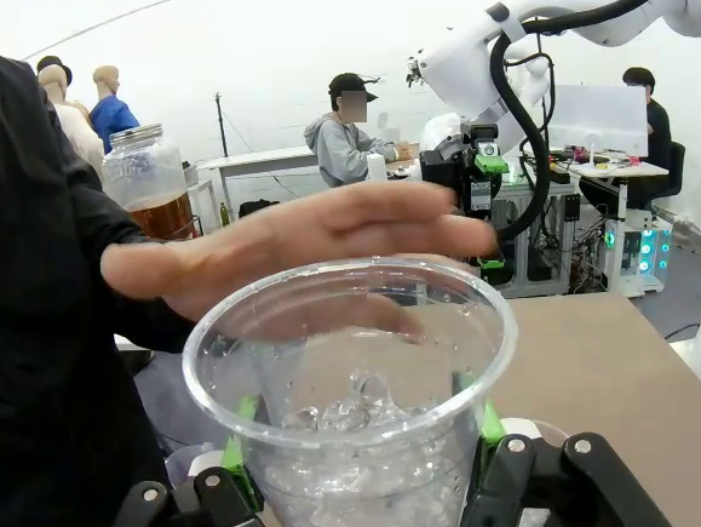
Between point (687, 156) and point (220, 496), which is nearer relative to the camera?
point (220, 496)

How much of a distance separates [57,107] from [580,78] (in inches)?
155.92

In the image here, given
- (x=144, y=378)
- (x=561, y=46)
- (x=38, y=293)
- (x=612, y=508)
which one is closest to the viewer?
(x=612, y=508)

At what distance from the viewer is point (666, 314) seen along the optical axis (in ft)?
7.236

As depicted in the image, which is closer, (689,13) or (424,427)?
(424,427)

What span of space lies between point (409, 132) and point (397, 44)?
0.803 m

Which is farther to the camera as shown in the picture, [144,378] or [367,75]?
[367,75]

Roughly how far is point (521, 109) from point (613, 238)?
2240mm

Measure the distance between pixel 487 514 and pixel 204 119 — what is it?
13.722ft

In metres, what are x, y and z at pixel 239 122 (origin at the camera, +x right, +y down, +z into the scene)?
(-1.017, -1.288, 3.775)

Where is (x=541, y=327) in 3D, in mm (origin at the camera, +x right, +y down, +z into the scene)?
(317, 104, 671)

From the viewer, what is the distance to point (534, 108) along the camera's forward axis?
212.3 centimetres

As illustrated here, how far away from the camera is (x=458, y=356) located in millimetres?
151

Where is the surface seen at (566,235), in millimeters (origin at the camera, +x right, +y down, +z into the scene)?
(1198, -164, 2232)

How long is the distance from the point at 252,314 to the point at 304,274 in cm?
2.5

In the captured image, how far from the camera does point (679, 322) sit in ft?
6.885

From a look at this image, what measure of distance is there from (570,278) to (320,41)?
2.786 meters

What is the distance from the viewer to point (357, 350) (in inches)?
6.66

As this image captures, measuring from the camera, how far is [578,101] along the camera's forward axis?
6.629 ft

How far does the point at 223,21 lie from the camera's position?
3.422 m

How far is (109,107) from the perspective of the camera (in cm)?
213.2

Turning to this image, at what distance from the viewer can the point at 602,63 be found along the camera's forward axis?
3.268m

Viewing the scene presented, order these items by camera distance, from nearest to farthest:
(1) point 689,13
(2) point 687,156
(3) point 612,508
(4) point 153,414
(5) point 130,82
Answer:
(3) point 612,508, (1) point 689,13, (4) point 153,414, (2) point 687,156, (5) point 130,82
